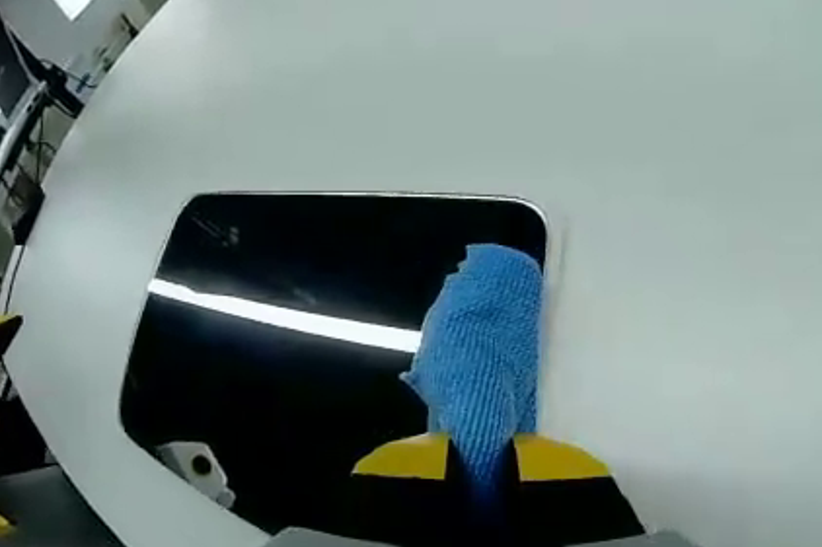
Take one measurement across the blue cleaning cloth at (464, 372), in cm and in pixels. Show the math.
True size ≈ 3.5 cm
Edges: (410, 371), (536, 375)
Size in pixels = √((536 − 410)² + (375 − 371)²) = 126 px
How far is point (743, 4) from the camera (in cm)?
19.4
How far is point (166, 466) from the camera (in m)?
0.149
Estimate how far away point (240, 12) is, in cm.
35.6
